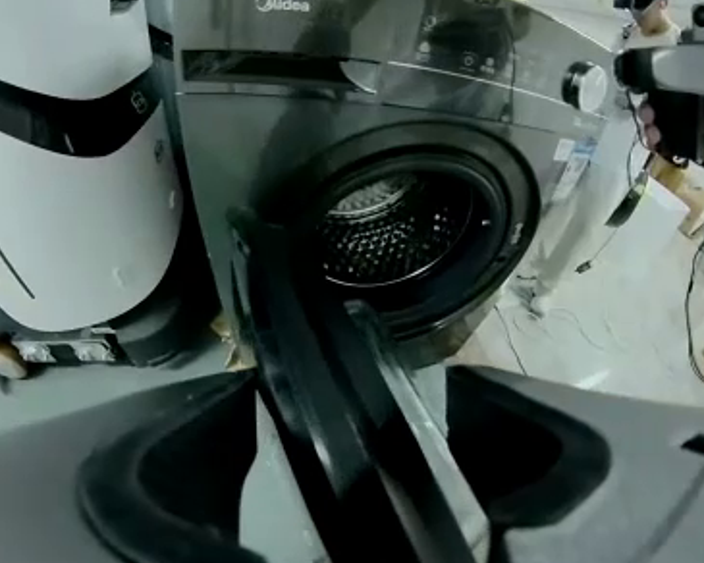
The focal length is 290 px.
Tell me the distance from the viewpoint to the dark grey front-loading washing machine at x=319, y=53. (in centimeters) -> The camera is 21.7 cm from the dark grey front-loading washing machine at x=319, y=53.
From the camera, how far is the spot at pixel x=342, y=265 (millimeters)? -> Approximately 650 mm.
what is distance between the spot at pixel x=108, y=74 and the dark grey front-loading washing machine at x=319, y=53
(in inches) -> That's roughly 17.2 in.
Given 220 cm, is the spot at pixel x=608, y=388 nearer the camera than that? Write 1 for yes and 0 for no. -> 1
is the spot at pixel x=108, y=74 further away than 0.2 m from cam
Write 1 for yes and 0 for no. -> 1
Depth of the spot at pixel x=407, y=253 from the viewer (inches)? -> Estimated at 25.6 in.
